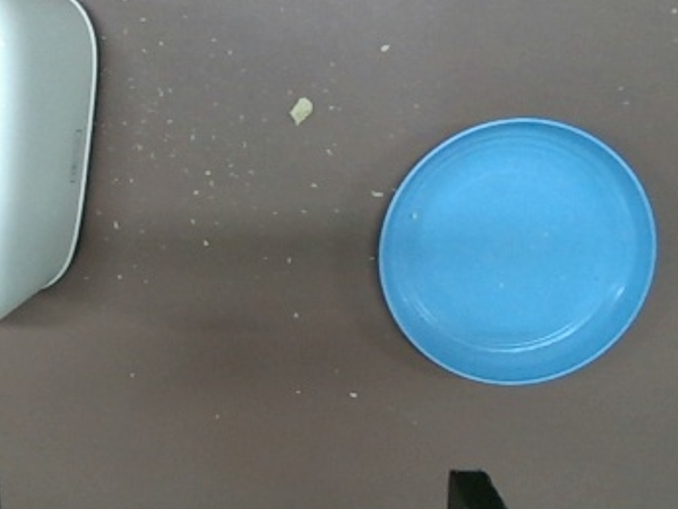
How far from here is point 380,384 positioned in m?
0.611

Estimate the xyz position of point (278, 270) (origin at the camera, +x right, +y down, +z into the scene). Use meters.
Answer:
(-0.048, 0.012, 0.587)

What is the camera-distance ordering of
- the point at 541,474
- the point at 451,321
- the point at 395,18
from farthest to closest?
the point at 541,474, the point at 451,321, the point at 395,18

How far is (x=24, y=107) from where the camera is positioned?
41.1 cm

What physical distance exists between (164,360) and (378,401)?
17.2cm

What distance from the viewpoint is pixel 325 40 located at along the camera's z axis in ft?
1.791

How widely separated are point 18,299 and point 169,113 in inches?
6.87

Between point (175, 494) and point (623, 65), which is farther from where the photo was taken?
point (175, 494)

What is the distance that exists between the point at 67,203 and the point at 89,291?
0.094m

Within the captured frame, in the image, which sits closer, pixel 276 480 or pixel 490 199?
pixel 490 199

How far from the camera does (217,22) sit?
1.771 feet

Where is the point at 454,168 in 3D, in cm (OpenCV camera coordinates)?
(8.4, -6.4, 56.5)

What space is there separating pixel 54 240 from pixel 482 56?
13.02 inches

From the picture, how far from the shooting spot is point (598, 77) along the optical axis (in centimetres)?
56.0

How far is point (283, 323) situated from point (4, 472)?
26.7 centimetres

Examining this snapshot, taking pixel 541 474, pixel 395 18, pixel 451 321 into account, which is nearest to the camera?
pixel 395 18

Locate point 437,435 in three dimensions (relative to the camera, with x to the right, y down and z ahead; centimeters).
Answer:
(7.6, 14.2, 62.3)

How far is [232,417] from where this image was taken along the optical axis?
61.4cm

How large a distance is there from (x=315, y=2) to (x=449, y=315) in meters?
0.254

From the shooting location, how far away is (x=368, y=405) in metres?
0.615

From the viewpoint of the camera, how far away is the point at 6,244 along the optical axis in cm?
42.8

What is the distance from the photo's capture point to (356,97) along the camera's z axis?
557 mm

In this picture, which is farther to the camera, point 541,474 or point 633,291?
point 541,474
